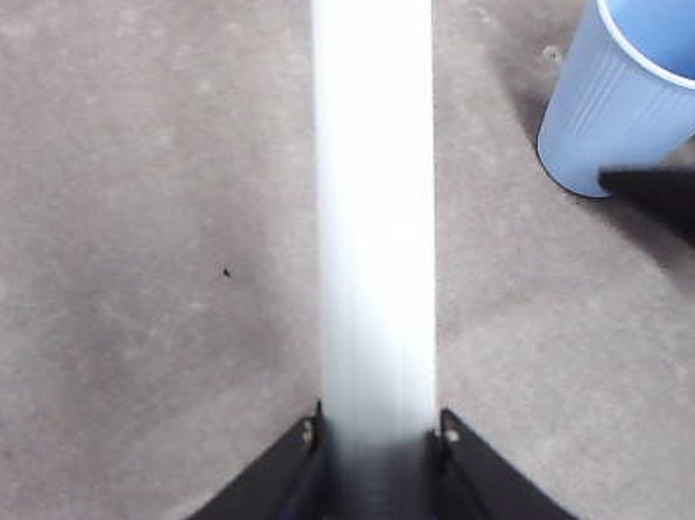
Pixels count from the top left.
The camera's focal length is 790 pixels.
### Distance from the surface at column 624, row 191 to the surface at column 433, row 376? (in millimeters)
287 millimeters

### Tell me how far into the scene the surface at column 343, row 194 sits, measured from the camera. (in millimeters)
112 millimeters

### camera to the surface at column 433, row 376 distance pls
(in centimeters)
11.8 centimeters

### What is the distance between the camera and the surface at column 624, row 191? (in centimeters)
37.4 centimeters

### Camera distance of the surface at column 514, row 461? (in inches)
13.4 inches

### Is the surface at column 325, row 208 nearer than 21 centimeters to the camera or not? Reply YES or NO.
YES

